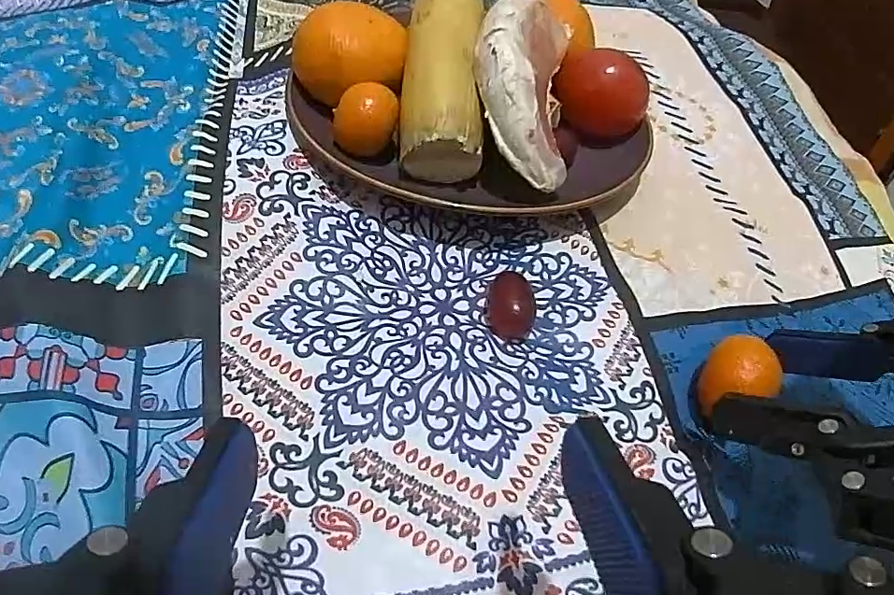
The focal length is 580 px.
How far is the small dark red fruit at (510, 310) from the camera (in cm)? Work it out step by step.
True size: about 2.8 cm
Opposite edges: (510, 271), (510, 342)
Apparent size = 342 - 271 = 71 px
Distance = focal length * true size / apparent size = 580 * 2.8 / 71 = 22.9 cm
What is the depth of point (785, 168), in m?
0.321
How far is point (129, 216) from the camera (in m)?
0.239
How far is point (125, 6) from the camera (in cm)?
33.8
